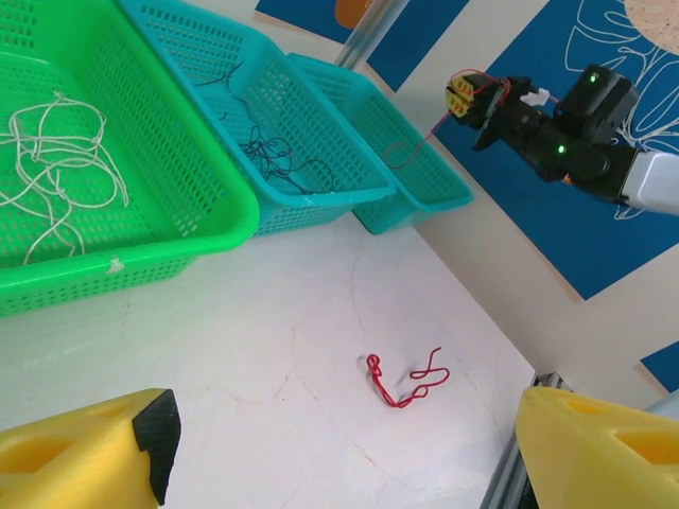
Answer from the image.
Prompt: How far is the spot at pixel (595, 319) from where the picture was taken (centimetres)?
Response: 70.7

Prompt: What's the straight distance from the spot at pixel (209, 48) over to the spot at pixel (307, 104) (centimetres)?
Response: 15.8

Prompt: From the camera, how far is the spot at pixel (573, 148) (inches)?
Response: 19.0

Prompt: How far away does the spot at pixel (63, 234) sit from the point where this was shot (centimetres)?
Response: 34.0

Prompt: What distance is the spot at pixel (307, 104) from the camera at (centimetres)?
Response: 62.4

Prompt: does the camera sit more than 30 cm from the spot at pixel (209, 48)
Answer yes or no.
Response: Yes

